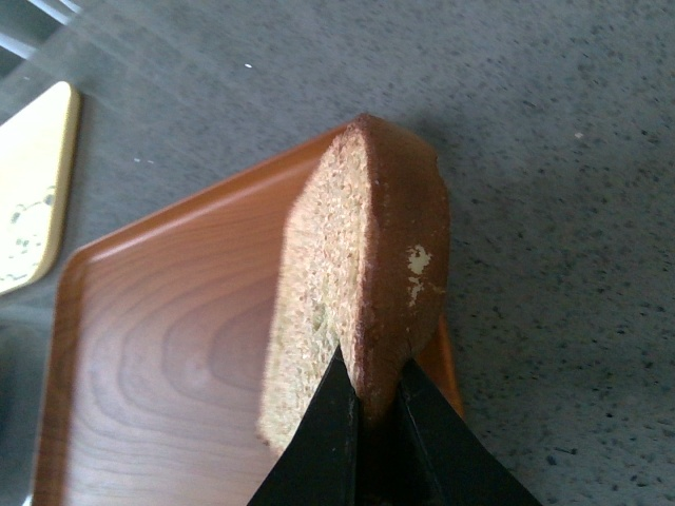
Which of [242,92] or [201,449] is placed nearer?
[201,449]

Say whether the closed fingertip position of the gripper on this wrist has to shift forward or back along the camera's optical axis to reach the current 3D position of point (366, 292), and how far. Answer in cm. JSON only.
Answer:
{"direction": "back", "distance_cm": 2.1}

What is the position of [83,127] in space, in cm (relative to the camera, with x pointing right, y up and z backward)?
(-25.1, 12.9, -41.1)

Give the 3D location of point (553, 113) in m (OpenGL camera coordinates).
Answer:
(0.095, 0.064, -0.183)

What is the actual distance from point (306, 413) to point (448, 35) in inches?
8.56

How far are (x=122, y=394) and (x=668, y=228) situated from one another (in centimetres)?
30.8

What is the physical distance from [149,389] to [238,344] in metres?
0.078

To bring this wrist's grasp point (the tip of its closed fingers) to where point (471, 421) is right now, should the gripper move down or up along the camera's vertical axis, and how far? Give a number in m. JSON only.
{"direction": "down", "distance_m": 0.043}

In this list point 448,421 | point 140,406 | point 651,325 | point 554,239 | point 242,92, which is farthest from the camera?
point 242,92

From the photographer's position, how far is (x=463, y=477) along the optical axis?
61mm

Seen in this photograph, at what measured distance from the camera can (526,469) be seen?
155 millimetres

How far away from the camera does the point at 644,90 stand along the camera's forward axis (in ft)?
0.549

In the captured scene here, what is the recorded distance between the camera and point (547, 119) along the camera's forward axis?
0.602ft

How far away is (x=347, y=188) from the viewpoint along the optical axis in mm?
102

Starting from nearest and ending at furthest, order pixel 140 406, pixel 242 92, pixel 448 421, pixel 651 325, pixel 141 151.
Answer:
pixel 448 421 → pixel 651 325 → pixel 140 406 → pixel 242 92 → pixel 141 151

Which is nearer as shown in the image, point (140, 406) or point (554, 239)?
point (554, 239)

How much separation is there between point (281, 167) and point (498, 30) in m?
0.135

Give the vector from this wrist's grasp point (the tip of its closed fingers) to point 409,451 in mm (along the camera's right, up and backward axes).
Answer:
(5, -12, 27)

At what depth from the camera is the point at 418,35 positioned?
23.1 cm

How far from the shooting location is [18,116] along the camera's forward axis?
1.578ft

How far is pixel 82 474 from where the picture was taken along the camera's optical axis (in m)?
0.278

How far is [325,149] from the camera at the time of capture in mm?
234

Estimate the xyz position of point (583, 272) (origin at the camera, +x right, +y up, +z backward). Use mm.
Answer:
(96, -6, -162)

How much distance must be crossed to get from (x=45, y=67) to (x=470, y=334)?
0.582m

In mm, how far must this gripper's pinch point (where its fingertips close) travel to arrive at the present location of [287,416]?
85

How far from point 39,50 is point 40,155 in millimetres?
187

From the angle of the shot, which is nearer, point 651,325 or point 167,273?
point 651,325
